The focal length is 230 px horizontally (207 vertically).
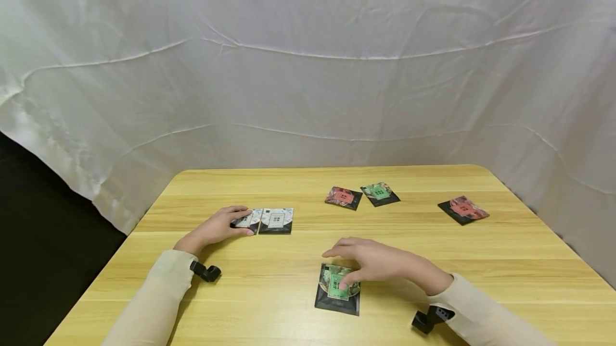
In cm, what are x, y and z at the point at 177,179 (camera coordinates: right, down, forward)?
(-40.5, 2.2, 71.6)

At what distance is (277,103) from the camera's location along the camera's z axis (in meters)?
0.63

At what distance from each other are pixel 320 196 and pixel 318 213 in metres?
0.07

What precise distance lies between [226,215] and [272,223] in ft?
0.38

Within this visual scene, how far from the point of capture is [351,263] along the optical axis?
18.96 inches

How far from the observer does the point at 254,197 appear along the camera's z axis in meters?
0.66

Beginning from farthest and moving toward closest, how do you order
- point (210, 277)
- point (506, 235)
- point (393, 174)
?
1. point (393, 174)
2. point (506, 235)
3. point (210, 277)

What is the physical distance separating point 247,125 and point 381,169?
0.45 m

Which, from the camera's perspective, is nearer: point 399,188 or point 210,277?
point 210,277

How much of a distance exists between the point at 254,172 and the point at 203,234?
0.32m

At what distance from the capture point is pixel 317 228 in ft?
1.86

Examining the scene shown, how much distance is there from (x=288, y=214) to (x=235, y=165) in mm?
298

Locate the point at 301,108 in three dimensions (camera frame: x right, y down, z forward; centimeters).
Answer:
(-1.6, -19.7, 63.7)

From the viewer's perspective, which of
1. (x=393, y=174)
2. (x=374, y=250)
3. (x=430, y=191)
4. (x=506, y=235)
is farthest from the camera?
(x=393, y=174)

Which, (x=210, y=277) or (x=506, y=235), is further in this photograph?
(x=506, y=235)

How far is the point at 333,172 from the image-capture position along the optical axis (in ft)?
2.45

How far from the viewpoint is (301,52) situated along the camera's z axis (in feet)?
1.77

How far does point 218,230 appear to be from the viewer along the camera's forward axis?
1.628ft

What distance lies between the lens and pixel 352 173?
73.9cm

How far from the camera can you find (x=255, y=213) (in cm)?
61.2

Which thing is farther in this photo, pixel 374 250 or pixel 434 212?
pixel 434 212

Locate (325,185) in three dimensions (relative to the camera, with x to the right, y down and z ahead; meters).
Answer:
(0.056, 0.042, 0.697)

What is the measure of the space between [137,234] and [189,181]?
207 millimetres
